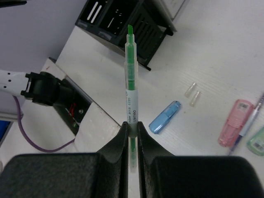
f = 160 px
- Checking: how far is the thin pen at x=253, y=118 from my camera right now (mm)?
- 267 mm
- For this photo, is the green pen at x=130, y=88 or the spot at pixel x=252, y=11 closer to the camera?
- the green pen at x=130, y=88
- Is the distance from the camera to the spot at pixel x=141, y=151 greater than the distance to the spot at pixel x=165, y=134?
- no
- From the camera, how far is the spot at pixel x=248, y=61 (mm)?
- 290 mm
- In this image, which is closer: the spot at pixel x=225, y=170 or the spot at pixel x=73, y=110?
- the spot at pixel x=225, y=170
- Looking at this photo, what's the depth of the spot at pixel x=204, y=113 (mm)?
- 312 mm
- What's the spatial distance between the green pen at x=130, y=88 and the thin pen at x=253, y=118 (mm)?
- 250 mm
